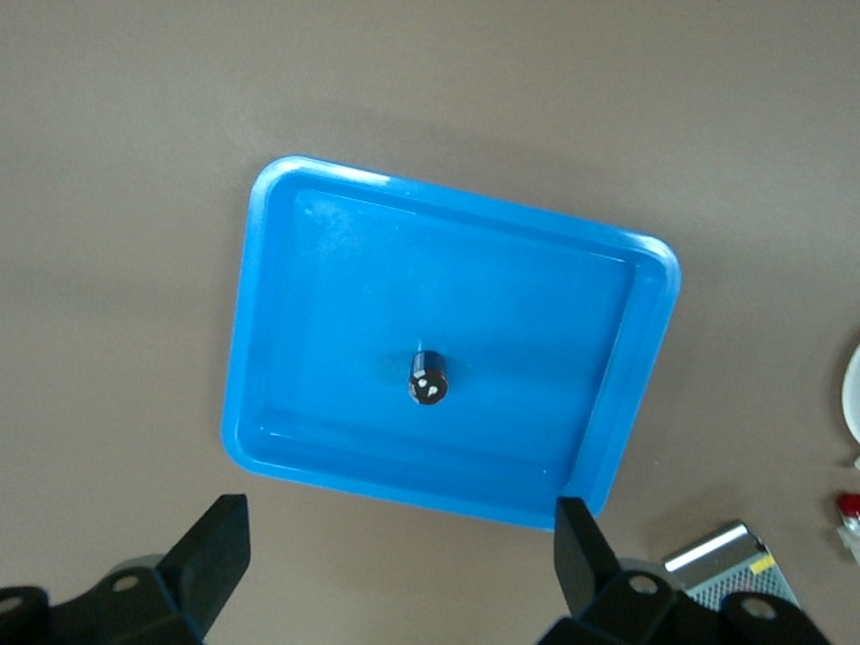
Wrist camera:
Judging by eye, the tray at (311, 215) is 412 millimeters from the camera.
The approach depth from the fingertips to the capacitor is about 235 millimeters.
Relative to where the gripper currently aims, the tray lies 88 millimeters left and 129 millimeters up.
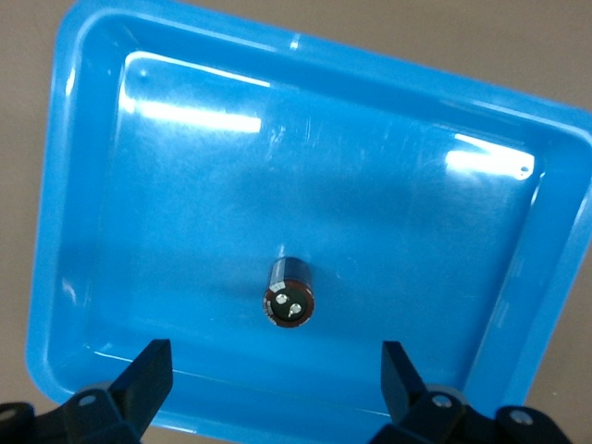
Judging by eye, the capacitor at (289, 294) is 206 millimeters from the camera.
The approach depth from the fingertips to the blue tray at (83, 185) is about 66 millimeters.
Relative to where the gripper currently aims, the blue tray at (83, 185) lies 125 millimeters left and 82 millimeters up.
